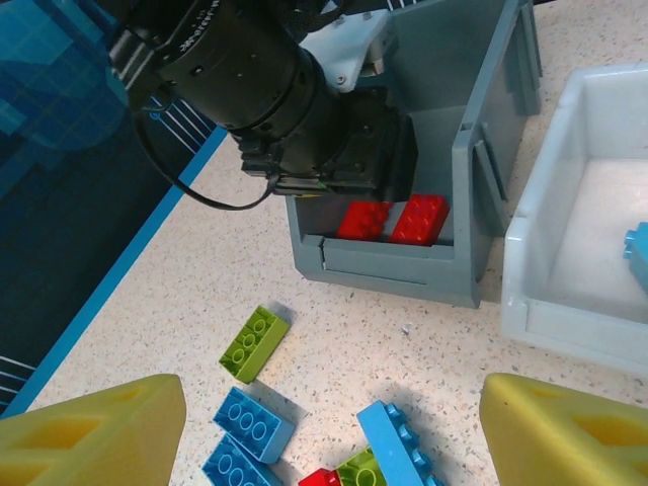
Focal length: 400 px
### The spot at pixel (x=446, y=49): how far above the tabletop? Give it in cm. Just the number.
7.3

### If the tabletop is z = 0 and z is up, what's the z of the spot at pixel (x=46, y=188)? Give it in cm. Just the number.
13.6

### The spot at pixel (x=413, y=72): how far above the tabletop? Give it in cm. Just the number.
5.6

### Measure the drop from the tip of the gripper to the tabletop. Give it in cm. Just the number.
19.3

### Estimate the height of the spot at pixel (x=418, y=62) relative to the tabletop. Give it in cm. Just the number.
6.6

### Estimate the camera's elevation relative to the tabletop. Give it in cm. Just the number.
27.5

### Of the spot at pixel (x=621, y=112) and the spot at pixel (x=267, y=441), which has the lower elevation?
spot at pixel (x=267, y=441)

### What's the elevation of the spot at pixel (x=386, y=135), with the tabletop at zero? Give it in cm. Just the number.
14.0

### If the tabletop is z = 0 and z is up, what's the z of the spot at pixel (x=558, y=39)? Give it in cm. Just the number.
0.0

